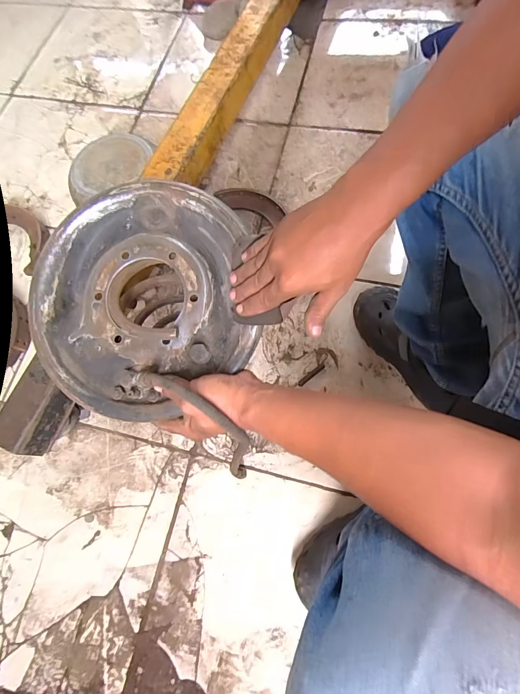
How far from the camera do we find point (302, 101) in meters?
0.90

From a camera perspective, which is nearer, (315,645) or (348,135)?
(315,645)

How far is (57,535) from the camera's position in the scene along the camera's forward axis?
594 millimetres

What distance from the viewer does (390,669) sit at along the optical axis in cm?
16.3

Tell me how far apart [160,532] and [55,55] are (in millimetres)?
1258

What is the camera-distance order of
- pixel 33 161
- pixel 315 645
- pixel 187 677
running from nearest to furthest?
pixel 315 645 < pixel 187 677 < pixel 33 161

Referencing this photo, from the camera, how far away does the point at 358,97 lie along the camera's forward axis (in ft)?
2.94

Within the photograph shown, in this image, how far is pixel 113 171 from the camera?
702 mm

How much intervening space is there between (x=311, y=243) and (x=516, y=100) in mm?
163

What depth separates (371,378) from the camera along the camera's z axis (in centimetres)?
64.5

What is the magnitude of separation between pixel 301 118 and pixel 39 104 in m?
0.69

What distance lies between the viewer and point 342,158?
0.82m

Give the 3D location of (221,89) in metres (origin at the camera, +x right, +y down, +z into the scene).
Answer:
(-0.075, -0.505, 0.690)

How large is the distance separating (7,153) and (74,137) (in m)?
0.17

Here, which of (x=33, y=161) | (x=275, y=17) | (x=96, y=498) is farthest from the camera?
(x=33, y=161)

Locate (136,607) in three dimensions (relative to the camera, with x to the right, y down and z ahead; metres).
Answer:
(-0.194, 0.410, 0.553)

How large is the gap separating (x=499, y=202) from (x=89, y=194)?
0.67 meters

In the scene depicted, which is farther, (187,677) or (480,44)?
(187,677)

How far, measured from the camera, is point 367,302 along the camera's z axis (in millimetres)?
644

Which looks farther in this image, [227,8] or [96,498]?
[227,8]

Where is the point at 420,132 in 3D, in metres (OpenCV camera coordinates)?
(0.113, -0.150, 0.247)

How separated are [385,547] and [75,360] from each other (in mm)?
356

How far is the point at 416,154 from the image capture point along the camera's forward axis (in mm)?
249
